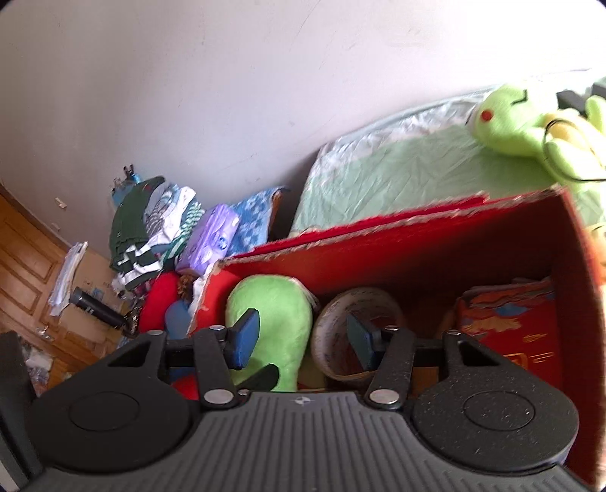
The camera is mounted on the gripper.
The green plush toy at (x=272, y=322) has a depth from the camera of 22.4cm.
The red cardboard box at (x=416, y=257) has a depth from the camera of 19.0cm.
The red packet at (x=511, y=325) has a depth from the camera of 16.0cm.
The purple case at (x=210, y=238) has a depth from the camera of 55.3cm.
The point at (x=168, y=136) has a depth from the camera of 65.7cm.
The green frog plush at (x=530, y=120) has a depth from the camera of 21.3cm.
